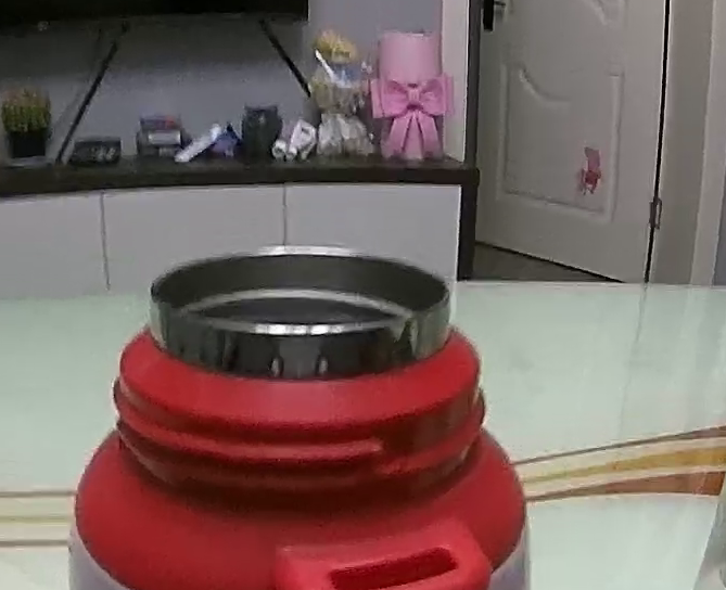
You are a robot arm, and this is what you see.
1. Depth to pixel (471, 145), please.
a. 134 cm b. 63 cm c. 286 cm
c
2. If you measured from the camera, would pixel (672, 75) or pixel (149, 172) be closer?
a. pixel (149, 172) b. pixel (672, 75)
a
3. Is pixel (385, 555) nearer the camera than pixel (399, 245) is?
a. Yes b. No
a
